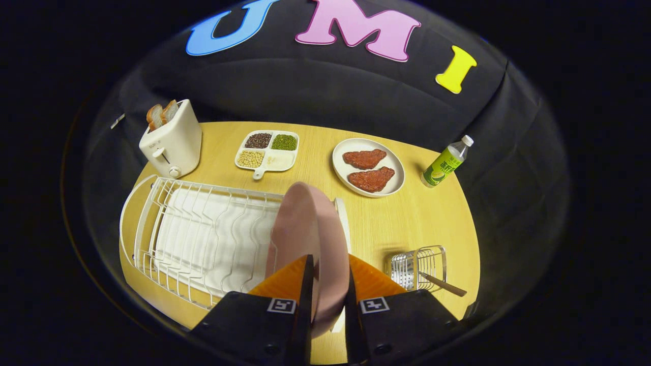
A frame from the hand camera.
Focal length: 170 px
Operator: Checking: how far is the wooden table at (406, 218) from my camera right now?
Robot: 36.6 cm
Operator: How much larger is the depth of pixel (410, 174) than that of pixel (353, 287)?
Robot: 36.9 cm
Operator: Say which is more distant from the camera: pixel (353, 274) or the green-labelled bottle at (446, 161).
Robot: the green-labelled bottle at (446, 161)
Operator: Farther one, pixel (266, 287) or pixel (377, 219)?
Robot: pixel (377, 219)
